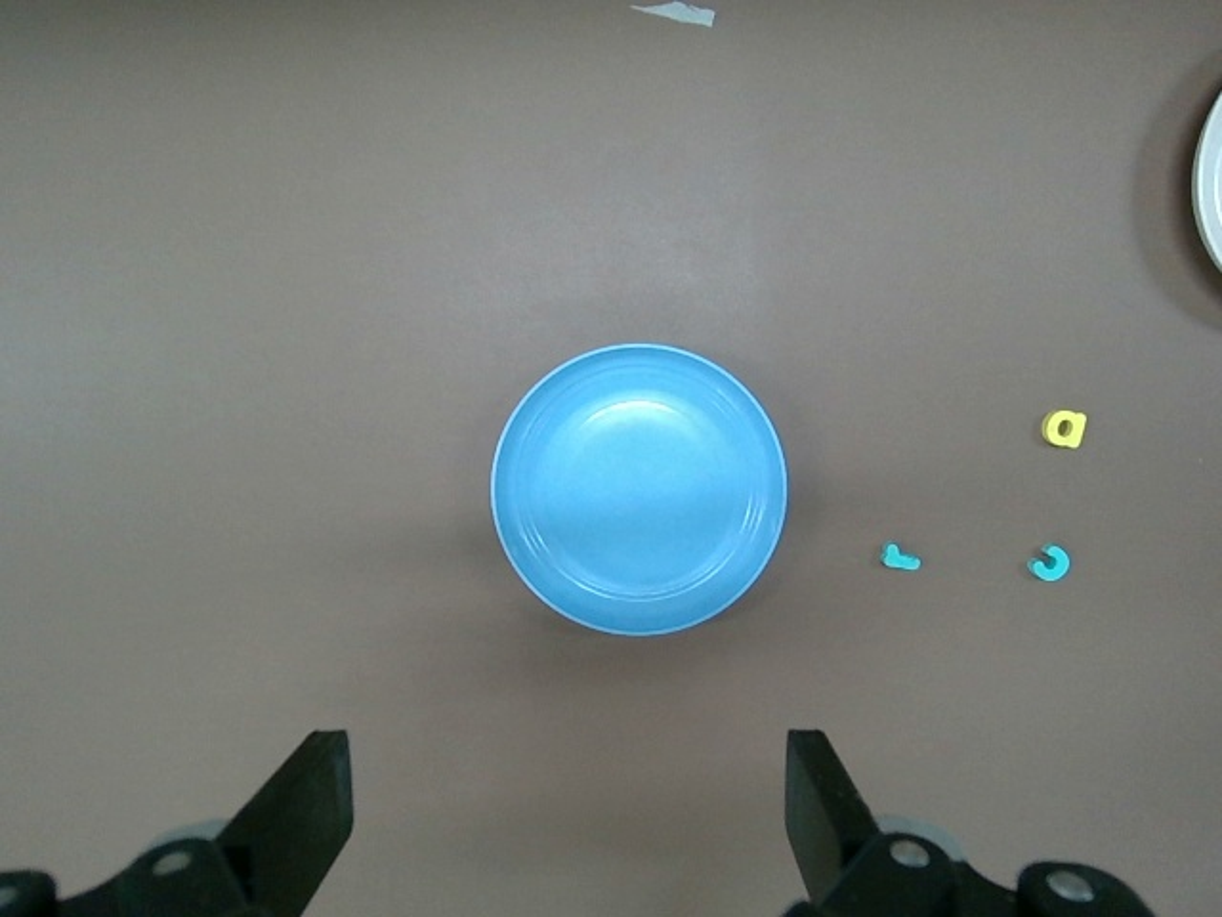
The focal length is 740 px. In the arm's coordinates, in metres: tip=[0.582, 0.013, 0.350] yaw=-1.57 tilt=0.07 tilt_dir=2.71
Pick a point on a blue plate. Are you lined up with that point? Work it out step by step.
Blue plate: at (638, 467)
Spot straight below the gripper: (617, 479)
Gap right in the image ≈ 0.015 m
Gap up in the image ≈ 0.009 m
Image right, in the arm's axes = (cos(yaw), sin(yaw)) = (cos(-1.57), sin(-1.57)) = (0.001, -1.000)
Image up, in the arm's axes = (-sin(yaw), cos(yaw)) = (1.000, 0.001)
Move = gap right * image right + gap up * image up = 0.015 * (0.001, -1.000) + 0.009 * (1.000, 0.001) = (0.009, -0.015) m
Goal = tip + move = (0.582, 0.013) + (0.009, -0.015) = (0.591, -0.002) m
Distance to move = sqrt(0.009^2 + (-0.015)^2) = 0.017 m
Lined up (within 0.02 m)? 0.017 < 0.02, so yes
